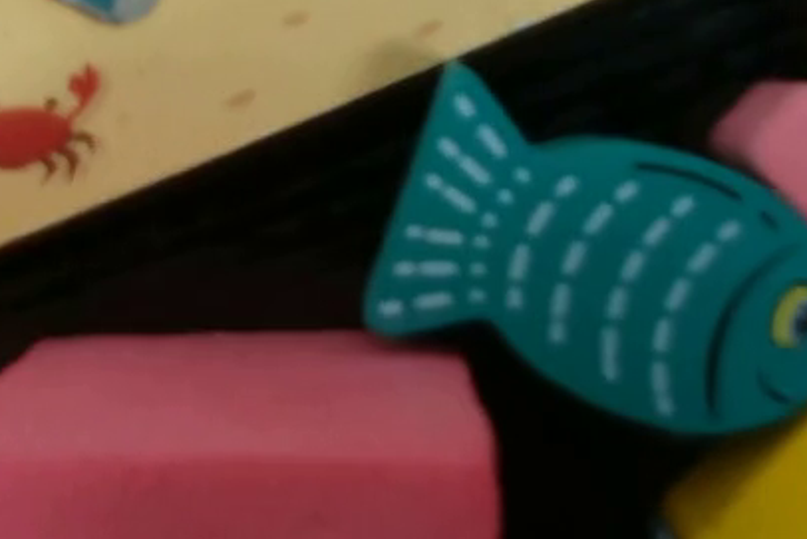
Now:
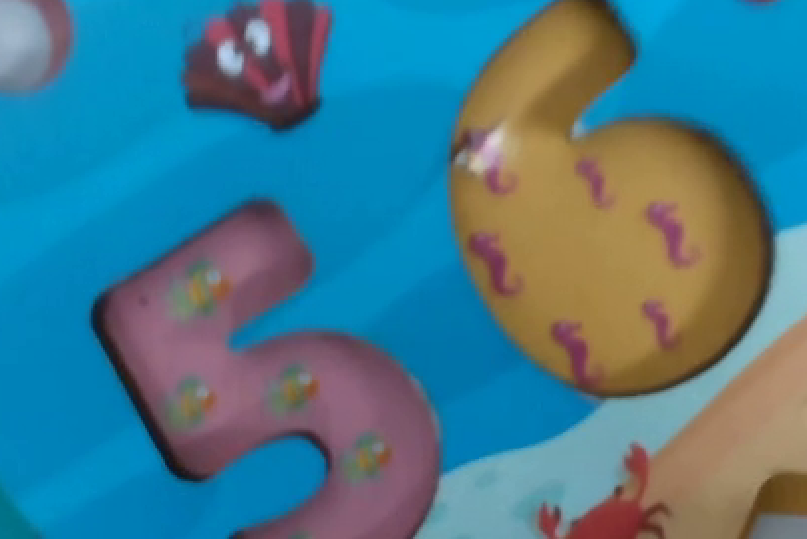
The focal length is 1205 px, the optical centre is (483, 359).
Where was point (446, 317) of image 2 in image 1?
out of view
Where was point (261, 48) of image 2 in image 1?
out of view
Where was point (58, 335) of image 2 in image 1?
out of view
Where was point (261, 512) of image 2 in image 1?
out of view
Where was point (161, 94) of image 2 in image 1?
out of view
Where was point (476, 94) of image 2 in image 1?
out of view
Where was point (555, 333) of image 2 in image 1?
out of view
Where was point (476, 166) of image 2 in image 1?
out of view
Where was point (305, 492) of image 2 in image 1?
out of view
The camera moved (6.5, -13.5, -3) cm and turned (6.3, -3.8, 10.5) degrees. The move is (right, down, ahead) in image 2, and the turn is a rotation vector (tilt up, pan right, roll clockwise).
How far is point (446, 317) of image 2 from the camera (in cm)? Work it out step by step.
In image 1: out of view, so can't triangulate
Estimated depth ~ 11.4 cm
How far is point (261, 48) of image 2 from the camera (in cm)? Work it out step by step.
In image 1: out of view, so can't triangulate
Estimated depth ~ 11.0 cm
